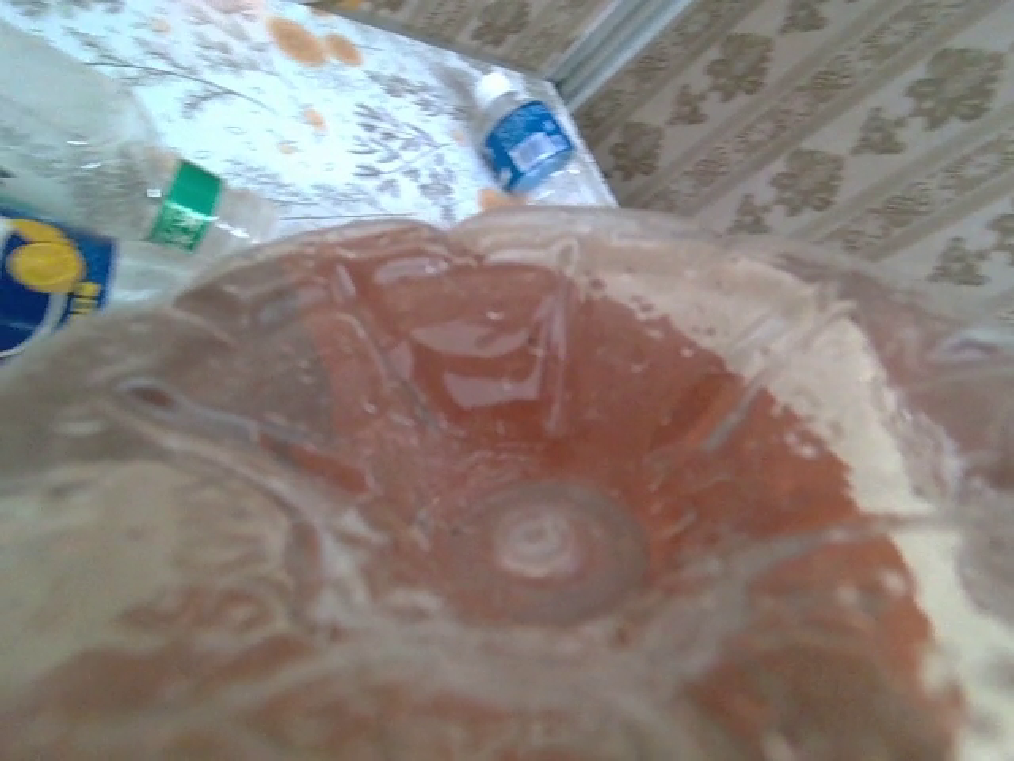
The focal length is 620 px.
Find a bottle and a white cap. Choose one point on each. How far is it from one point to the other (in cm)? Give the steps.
Bottle: pixel (526, 146), depth: about 47.7 cm
White cap: pixel (495, 86), depth: about 49.4 cm
Offset in the image plane: about 6.1 cm
Depth offset = 49.4 - 47.7 = 1.7 cm
Distance = sqrt(offset in the image plane^2 + depth offset^2) = sqrt(6.1^2 + 1.7^2) = 6.3 cm
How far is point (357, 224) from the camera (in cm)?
38.2
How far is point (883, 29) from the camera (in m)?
0.549
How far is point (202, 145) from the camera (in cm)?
32.7
